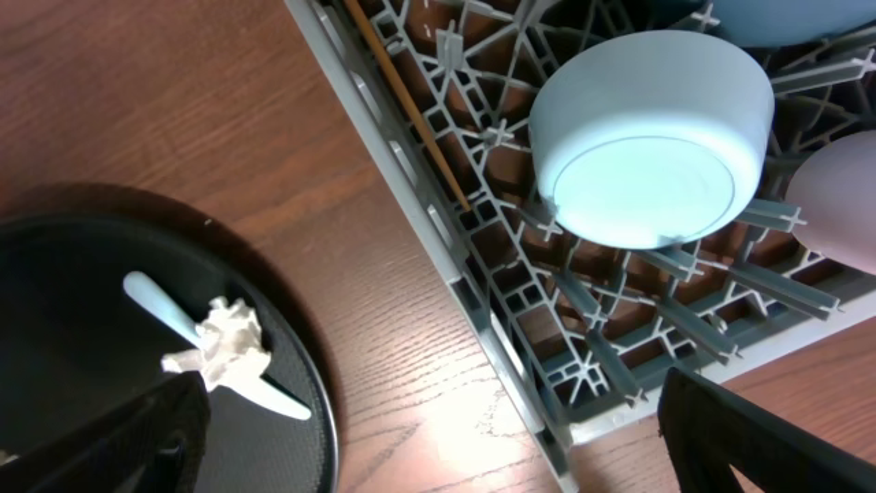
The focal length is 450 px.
In the approach direction, what's the distance between the fingertips and the pebbled round black tray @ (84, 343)? 213 mm
The white bowl @ (652, 114): how far in front of the fingers, along the direction the hand points? 118 mm
Operator question: is the white bowl @ (652, 114) to the gripper's left in this view? Nope
Find the left/right offset of the pebbled round black tray relative to the tips of the gripper. Left by 281 mm
